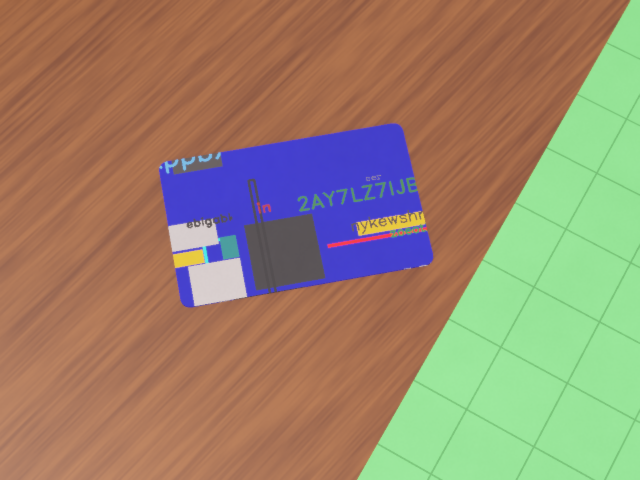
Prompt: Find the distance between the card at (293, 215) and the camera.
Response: Roughly 46 cm.

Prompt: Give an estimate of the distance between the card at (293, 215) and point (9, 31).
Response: Roughly 13 cm.

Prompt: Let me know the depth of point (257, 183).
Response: Roughly 46 cm.

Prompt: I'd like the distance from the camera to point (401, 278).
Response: Roughly 45 cm.

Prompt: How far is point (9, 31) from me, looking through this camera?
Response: Roughly 49 cm.

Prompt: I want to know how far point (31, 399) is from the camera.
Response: Roughly 43 cm.

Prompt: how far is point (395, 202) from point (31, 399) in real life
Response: Roughly 14 cm.

